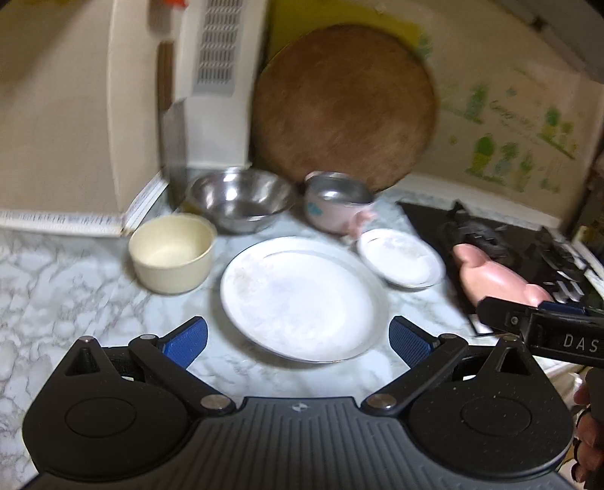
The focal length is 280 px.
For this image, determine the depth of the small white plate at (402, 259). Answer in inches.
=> The camera is 19.0 in from the small white plate at (402, 259).
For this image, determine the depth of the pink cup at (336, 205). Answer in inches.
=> The camera is 17.7 in from the pink cup at (336, 205).
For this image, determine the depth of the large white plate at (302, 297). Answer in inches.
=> The camera is 14.5 in from the large white plate at (302, 297).
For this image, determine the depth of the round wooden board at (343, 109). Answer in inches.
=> The camera is 18.8 in from the round wooden board at (343, 109).
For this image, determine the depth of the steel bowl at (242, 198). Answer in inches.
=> The camera is 20.5 in from the steel bowl at (242, 198).
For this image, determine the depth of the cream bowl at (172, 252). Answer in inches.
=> The camera is 15.6 in from the cream bowl at (172, 252).
